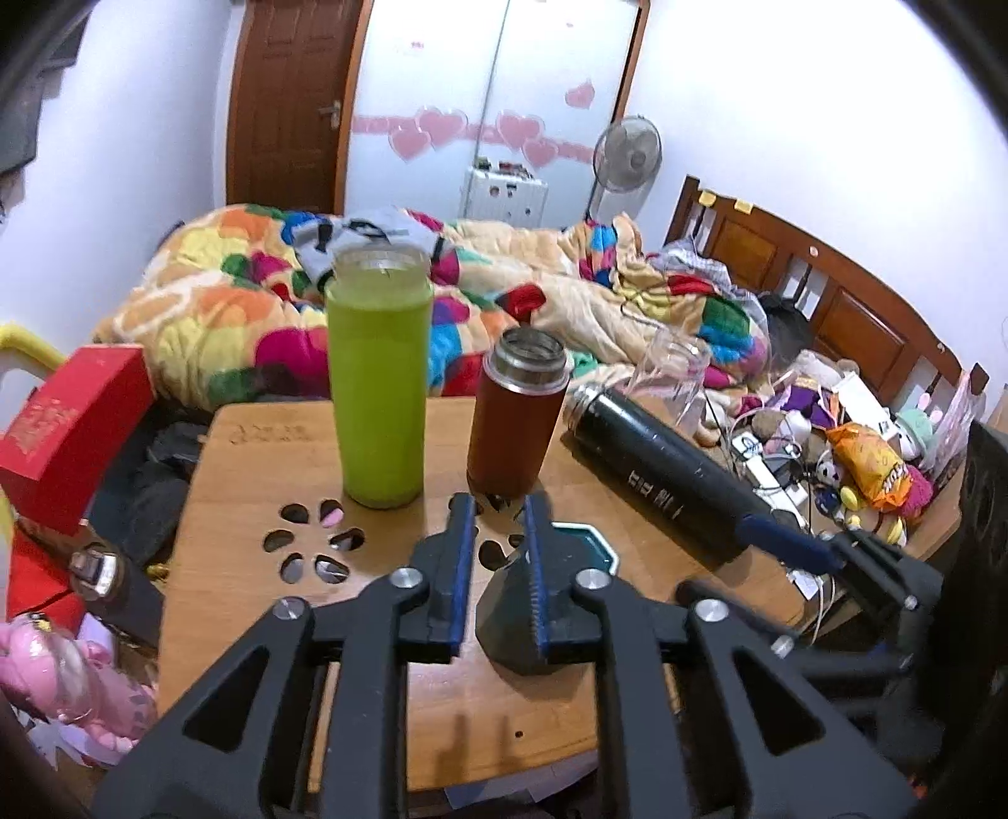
[INFO] required jaw opening for the brown flask (millimetres): 59
[INFO] closer one (the colourful quilt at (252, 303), the tall green bottle): tall green bottle
[INFO] farther from camera (the cup vs the brown flask): brown flask
